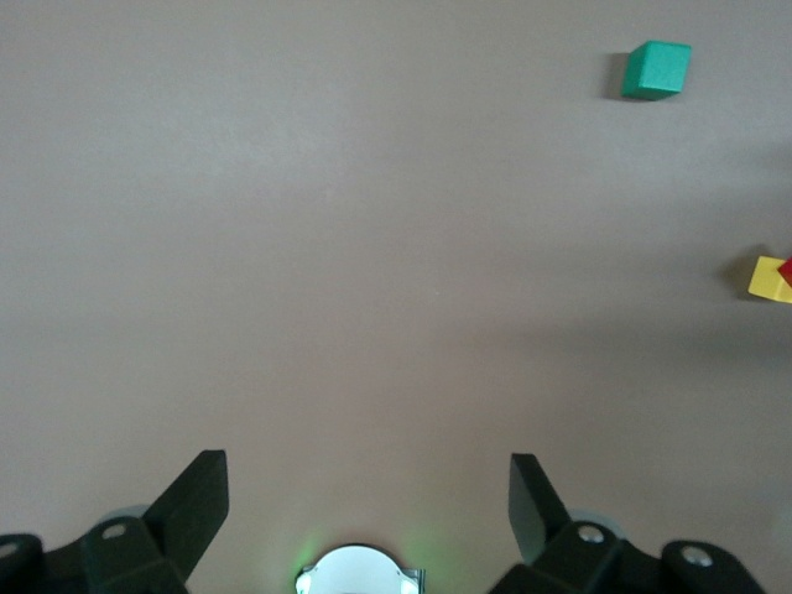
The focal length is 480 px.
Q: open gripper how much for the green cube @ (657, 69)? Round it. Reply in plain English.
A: 7 cm
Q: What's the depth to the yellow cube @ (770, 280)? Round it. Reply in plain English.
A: 60 cm from the camera.
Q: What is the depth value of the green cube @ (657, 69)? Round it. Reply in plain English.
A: About 54 cm.
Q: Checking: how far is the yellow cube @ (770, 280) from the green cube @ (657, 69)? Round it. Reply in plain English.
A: The distance is about 30 cm.
